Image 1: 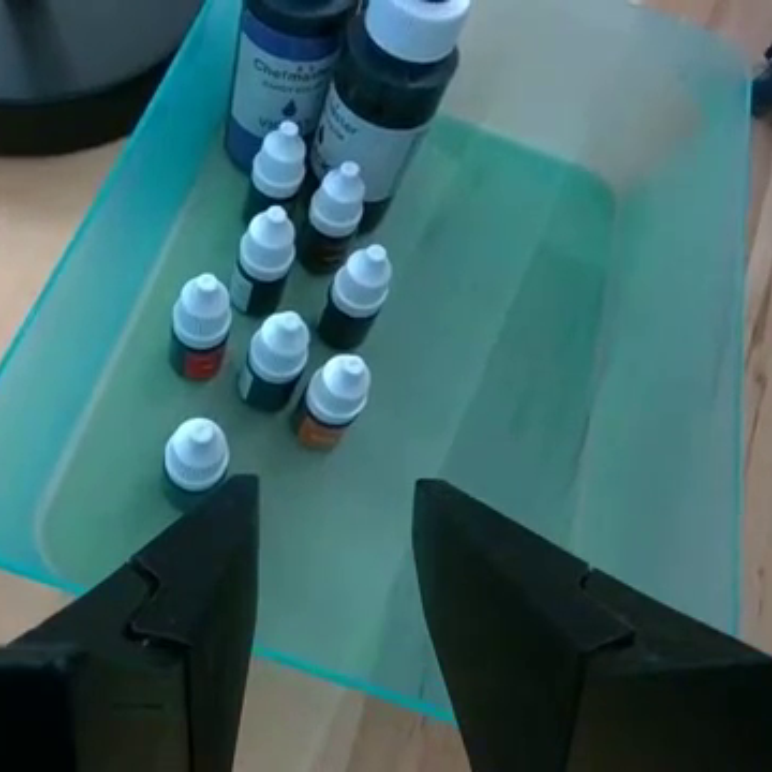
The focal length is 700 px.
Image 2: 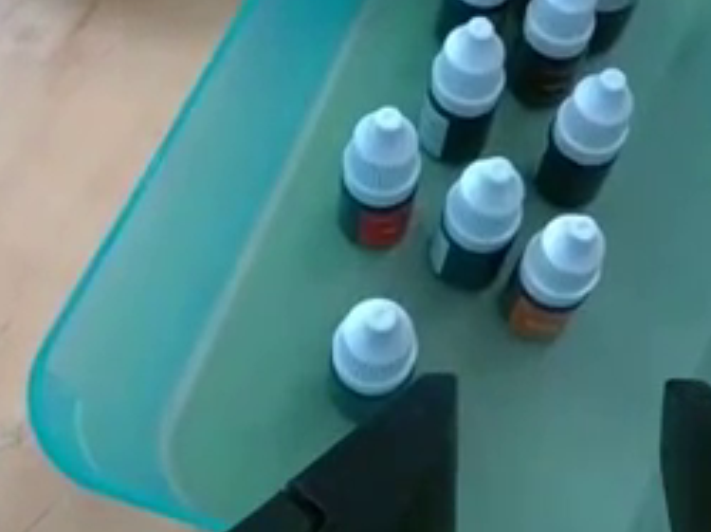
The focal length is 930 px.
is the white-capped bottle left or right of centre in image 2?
right
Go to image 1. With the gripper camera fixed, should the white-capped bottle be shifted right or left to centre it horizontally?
right
